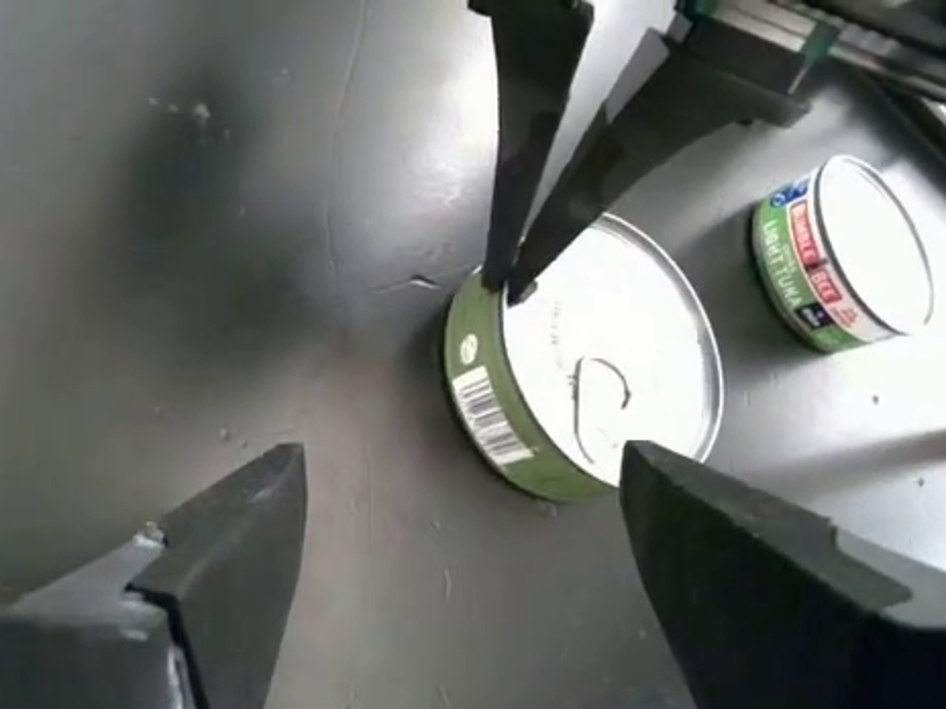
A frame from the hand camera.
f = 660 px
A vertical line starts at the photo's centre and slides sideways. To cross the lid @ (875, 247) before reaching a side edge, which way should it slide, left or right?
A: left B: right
B
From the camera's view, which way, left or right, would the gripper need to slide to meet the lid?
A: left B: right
B
